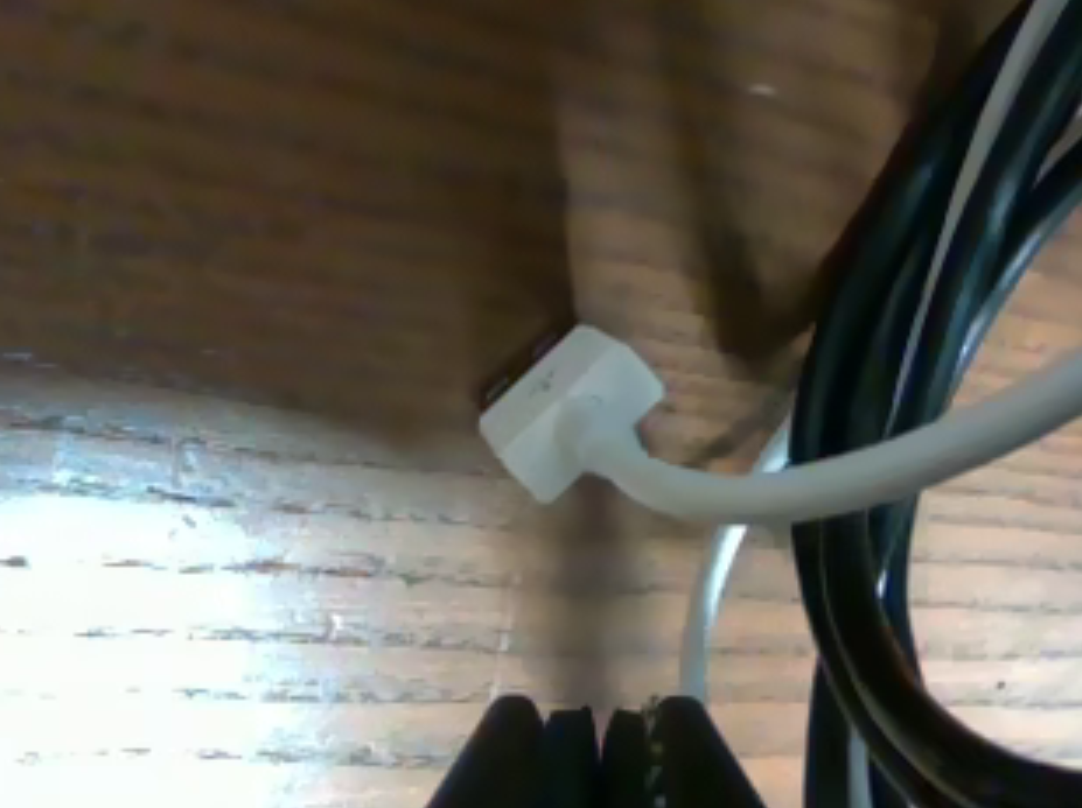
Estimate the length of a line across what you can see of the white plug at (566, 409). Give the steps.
Real size ≈ 1.7 cm
Edges: (505, 466), (631, 350)
Apparent size = √((631 - 505)² + (466 - 350)²) = 171 px
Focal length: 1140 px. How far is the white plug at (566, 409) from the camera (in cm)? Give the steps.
Distance = focal length · real size / apparent size = 1140 · 1.7 / 171 = 11.3 cm
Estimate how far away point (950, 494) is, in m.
0.154
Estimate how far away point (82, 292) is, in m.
0.090
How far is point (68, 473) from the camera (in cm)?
9.5
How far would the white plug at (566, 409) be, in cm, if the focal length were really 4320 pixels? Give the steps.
Distance = focal length · real size / apparent size = 4320 · 1.7 / 171 = 42.9 cm
